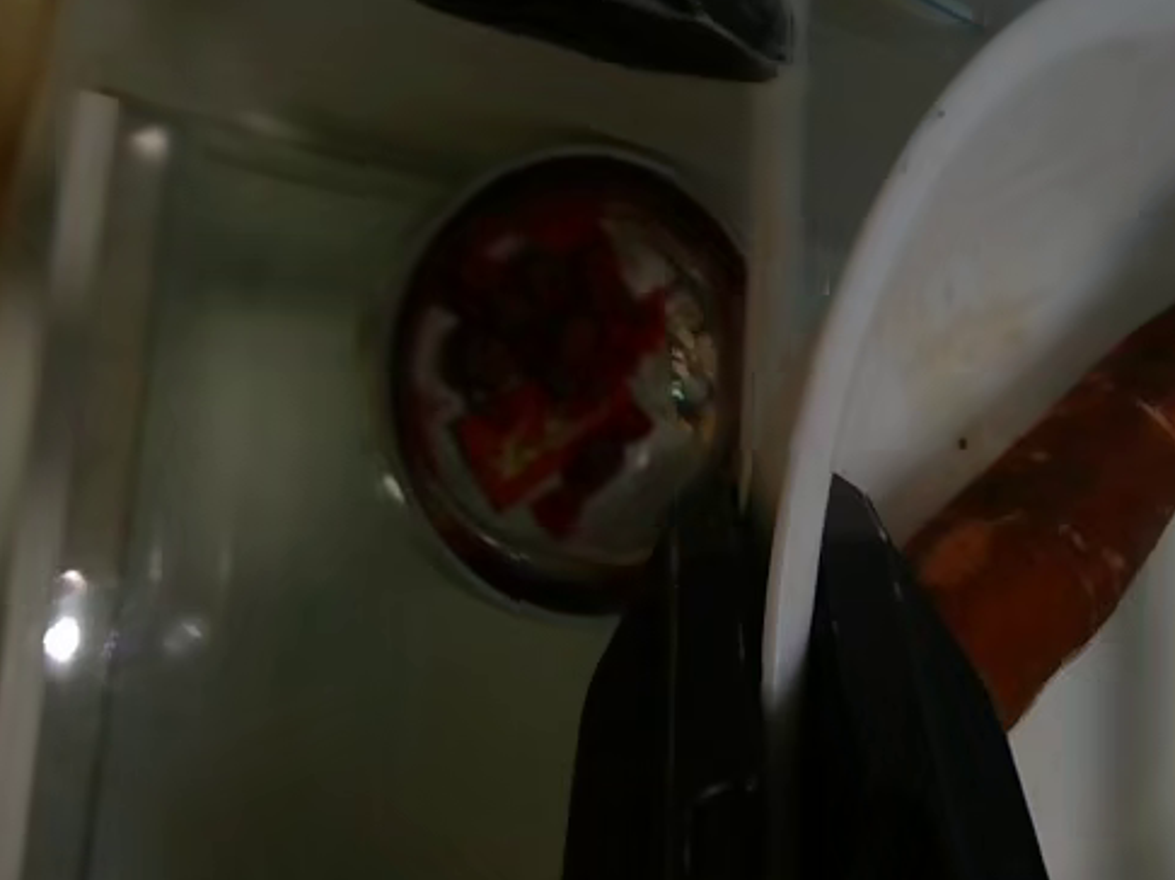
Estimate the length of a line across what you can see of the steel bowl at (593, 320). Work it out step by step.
Physical size ≈ 16.4 cm
Edges: (443, 539), (683, 191)
Apparent size = √((683 - 443)² + (539 - 191)²) = 423 px
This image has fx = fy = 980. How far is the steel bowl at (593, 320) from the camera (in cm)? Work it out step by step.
Distance from the camera = focal length × physical size / apparent size = 980 × 16.4 / 423 = 38.0 cm
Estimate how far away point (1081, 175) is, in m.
0.13
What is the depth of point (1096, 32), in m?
0.11
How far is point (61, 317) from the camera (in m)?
0.34
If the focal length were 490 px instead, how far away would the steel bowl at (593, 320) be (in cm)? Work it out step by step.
Distance from the camera = focal length × physical size / apparent size = 490 × 16.4 / 423 = 19.0 cm
